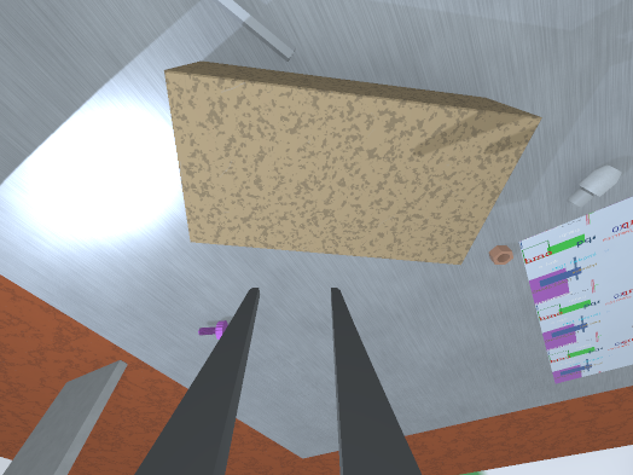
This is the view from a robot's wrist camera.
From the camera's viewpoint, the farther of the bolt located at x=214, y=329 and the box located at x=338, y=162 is the bolt.
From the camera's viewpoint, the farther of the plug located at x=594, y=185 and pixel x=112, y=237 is pixel x=112, y=237.
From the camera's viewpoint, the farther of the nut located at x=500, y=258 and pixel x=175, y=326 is pixel x=175, y=326.
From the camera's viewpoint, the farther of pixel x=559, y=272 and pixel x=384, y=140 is pixel x=559, y=272.
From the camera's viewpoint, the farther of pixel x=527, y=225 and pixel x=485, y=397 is pixel x=485, y=397.
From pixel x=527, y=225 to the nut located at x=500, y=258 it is 1.4 in.
